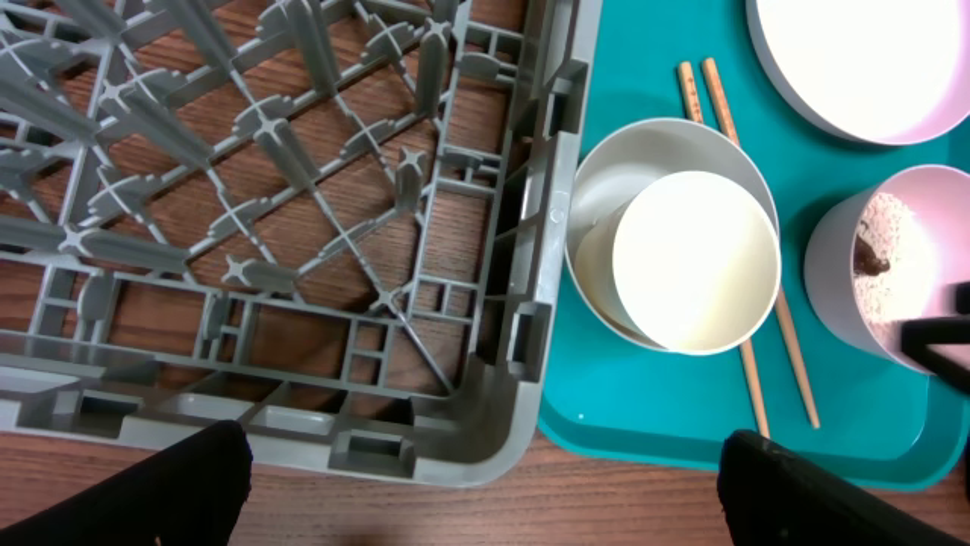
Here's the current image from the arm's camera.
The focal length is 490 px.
[INFO] Hand cam up/down from the gripper's centerline for the bowl @ x=661, y=146: Up.
[INFO] required lateral move for the dish rack @ x=96, y=389: Left.
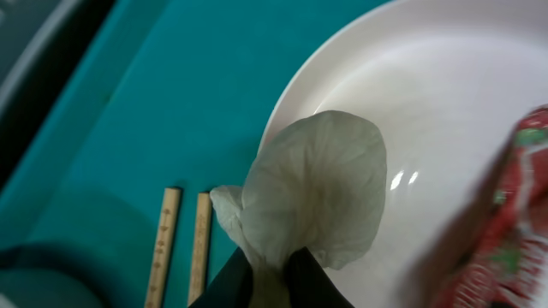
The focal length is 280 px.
[INFO] Hand cam up/down from the gripper's centerline for the white plate @ x=432, y=68: Up.
[INFO] required lateral move for the red snack wrapper @ x=495, y=281: Right.
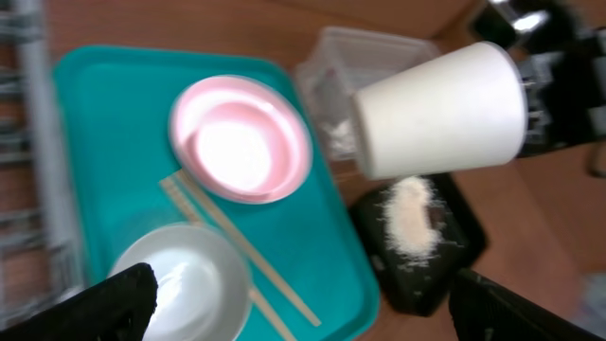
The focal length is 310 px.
[INFO] required lateral move for the bowl @ x=240, y=141: Left.
